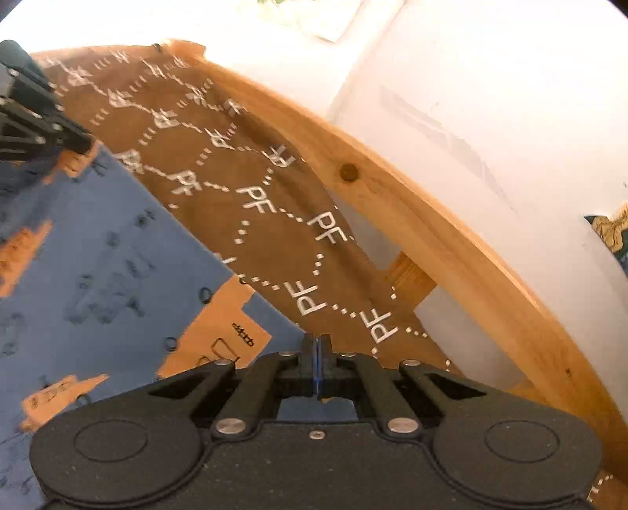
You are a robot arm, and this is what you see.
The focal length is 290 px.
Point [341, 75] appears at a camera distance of 310 mm.
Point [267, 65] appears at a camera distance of 366 mm.
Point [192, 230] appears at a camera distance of 251 mm.
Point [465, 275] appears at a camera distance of 236 mm.
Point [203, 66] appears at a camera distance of 363 mm.
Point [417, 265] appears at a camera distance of 261 mm.
